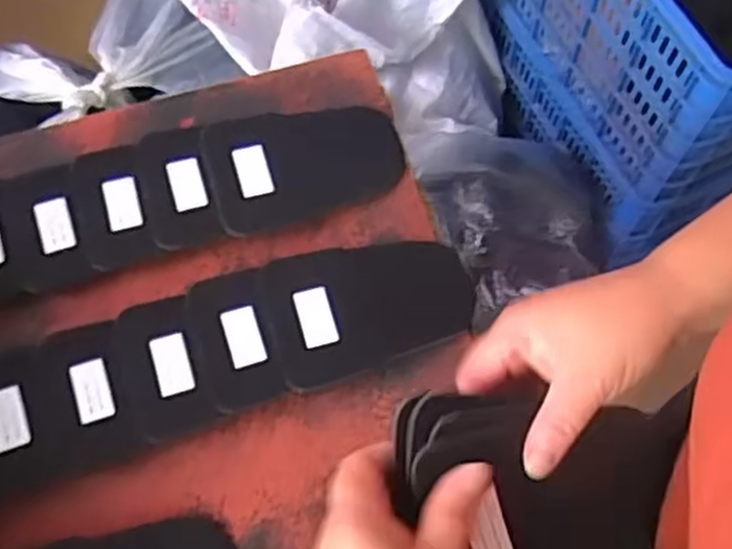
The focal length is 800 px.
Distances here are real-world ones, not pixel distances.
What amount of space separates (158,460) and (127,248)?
148mm

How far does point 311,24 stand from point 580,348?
2.927 feet

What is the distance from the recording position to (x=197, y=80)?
3.895ft

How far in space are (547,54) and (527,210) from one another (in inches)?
10.03

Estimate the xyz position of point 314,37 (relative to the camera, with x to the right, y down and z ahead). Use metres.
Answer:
(-0.075, -0.348, 1.187)

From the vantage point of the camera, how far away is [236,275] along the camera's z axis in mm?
544

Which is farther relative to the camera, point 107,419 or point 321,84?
point 321,84

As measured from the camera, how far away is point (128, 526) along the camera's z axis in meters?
0.48

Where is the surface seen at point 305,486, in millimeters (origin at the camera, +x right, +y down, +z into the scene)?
(-39, 135, 502)

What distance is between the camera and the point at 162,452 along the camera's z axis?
0.50m

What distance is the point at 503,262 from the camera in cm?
118.9

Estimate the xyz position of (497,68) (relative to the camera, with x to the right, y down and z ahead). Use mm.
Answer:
(222, -348, 1369)

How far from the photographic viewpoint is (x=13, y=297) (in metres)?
0.54

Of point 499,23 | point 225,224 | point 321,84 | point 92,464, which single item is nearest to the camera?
point 92,464

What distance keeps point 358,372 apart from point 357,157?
165 mm

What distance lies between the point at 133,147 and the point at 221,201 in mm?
82

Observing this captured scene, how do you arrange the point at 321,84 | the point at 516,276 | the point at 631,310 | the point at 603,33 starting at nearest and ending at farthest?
1. the point at 631,310
2. the point at 321,84
3. the point at 603,33
4. the point at 516,276

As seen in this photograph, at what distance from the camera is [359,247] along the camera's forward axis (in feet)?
1.85

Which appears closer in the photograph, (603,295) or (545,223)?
(603,295)

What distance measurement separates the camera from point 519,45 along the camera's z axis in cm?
131.8

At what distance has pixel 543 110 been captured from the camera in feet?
4.38

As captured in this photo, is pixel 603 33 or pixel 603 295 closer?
pixel 603 295
